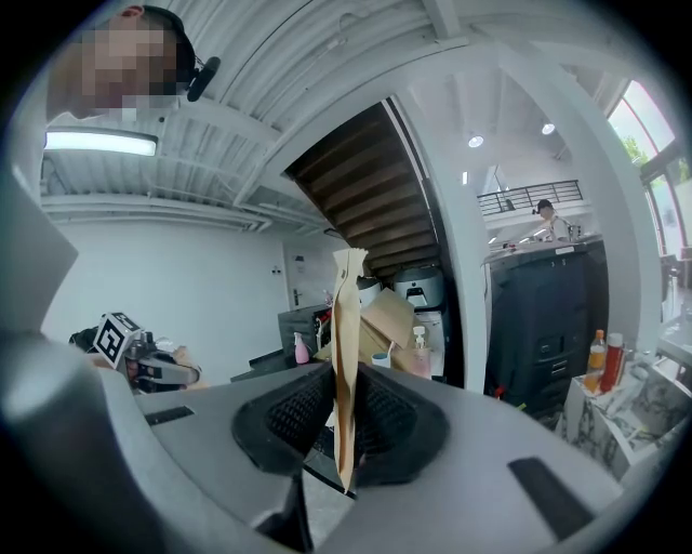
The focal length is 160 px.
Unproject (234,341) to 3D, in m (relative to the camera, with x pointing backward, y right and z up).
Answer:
(-2.129, -1.733, -0.966)

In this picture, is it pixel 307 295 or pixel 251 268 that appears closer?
pixel 251 268

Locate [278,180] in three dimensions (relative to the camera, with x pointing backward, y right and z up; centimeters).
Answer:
(-171.9, -82.8, 119.6)

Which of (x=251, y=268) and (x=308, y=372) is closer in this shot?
(x=308, y=372)

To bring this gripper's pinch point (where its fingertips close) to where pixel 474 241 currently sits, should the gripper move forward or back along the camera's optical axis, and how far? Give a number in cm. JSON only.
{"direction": "forward", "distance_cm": 56.5}

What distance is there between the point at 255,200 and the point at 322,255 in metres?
2.025

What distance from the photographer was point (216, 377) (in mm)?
1784

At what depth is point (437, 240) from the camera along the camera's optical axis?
227.5cm

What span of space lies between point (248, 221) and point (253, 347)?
205.8cm

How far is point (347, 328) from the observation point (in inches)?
3.79

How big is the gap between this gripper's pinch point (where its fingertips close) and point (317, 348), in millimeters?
1210

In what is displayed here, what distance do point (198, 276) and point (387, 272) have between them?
310.6 cm

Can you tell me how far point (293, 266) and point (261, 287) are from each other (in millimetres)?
828

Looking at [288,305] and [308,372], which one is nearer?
[308,372]

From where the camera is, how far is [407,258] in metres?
2.650

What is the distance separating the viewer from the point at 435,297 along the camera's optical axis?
1.522 meters

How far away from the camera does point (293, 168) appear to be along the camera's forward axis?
174.7 cm

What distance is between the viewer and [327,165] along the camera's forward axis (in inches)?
64.48

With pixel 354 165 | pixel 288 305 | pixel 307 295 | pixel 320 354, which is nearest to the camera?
pixel 320 354

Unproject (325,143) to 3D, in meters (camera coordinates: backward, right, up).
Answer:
(-1.445, -0.222, 1.449)

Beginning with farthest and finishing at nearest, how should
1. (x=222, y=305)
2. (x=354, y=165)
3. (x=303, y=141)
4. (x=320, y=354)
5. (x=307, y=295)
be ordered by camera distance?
(x=307, y=295) → (x=222, y=305) → (x=354, y=165) → (x=303, y=141) → (x=320, y=354)

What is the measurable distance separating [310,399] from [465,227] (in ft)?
3.038

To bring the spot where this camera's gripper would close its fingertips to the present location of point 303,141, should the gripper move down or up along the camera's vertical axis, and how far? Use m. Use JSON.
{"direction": "up", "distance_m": 1.340}

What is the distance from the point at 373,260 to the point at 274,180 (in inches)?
81.96

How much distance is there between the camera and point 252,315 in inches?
96.51

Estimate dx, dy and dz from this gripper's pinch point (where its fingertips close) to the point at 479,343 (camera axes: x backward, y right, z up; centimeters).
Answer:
(-54.9, 67.5, -27.4)

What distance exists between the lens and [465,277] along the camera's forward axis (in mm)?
705
